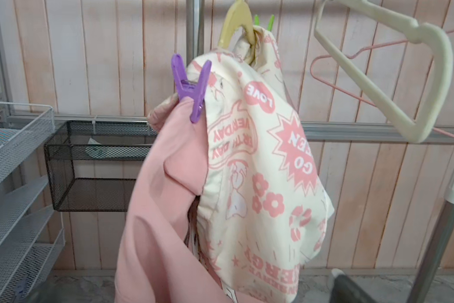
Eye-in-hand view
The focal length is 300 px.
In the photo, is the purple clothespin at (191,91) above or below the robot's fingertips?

Above

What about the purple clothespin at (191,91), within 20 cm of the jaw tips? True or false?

True

